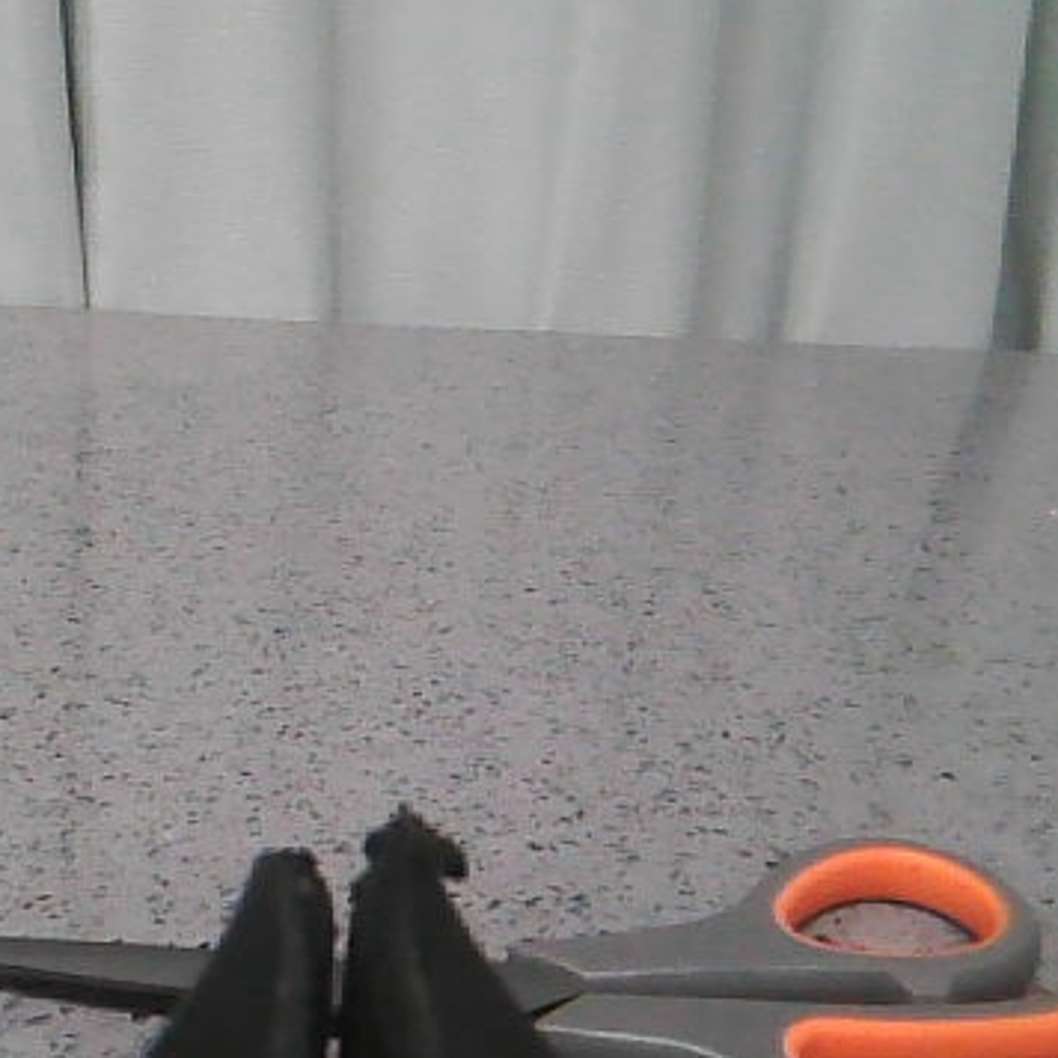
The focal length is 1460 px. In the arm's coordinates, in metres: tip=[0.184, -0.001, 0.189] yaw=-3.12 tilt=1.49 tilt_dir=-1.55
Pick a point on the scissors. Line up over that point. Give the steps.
Scissors: pixel (726, 1035)
Spot straight below the gripper: below the image
Error right in the image: about 0.064 m
Error up in the image: about 0.080 m
Image right, in the arm's axes = (cos(yaw), sin(yaw)) = (cos(-3.12), sin(-3.12)) = (-1.000, -0.022)
Image up, in the arm's axes = (-sin(yaw), cos(yaw)) = (0.022, -1.000)
Move = error right * image right + error up * image up = 0.064 * (-1.000, -0.022) + 0.080 * (0.022, -1.000) = (-0.062, -0.081) m
New position = tip + move = (0.184, -0.001) + (-0.062, -0.081) = (0.122, -0.082) m
Length of the move = sqrt((-0.062)^2 + (-0.081)^2) = 0.102 m
Lined up before the move (within 0.02 m)? 0.102 >= 0.02, so no
